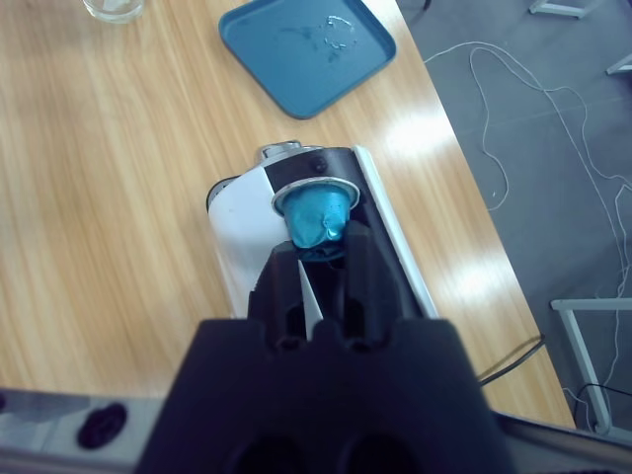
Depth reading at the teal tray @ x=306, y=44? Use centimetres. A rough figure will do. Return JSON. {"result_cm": 42}
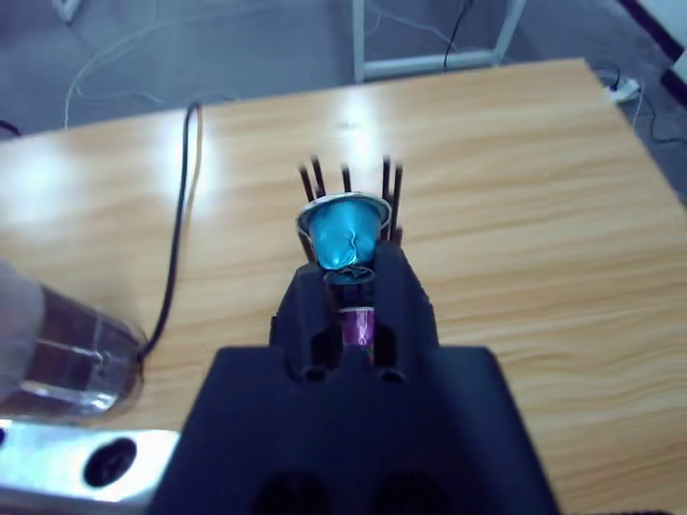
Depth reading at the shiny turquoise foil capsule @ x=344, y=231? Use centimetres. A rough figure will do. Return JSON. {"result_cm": 12}
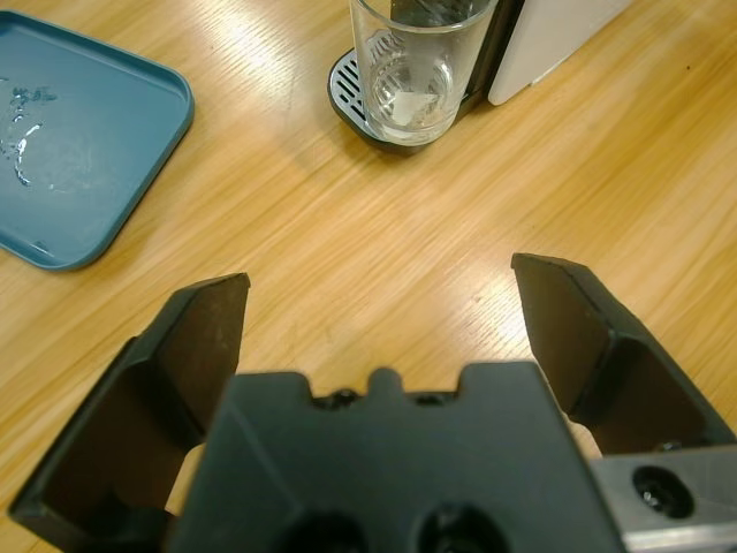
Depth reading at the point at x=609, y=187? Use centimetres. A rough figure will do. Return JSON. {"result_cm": 25}
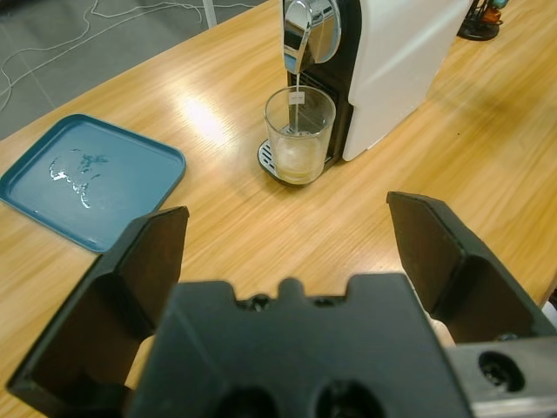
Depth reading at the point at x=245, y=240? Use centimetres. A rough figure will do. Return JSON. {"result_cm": 32}
